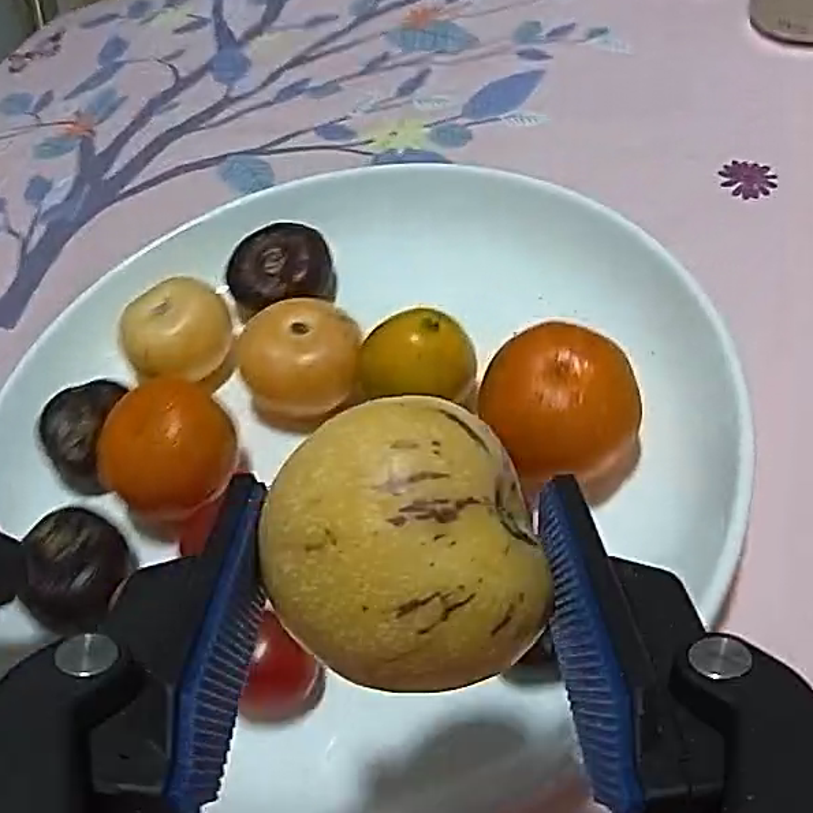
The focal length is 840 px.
the large yellow speckled melon measured width: 3.5 cm
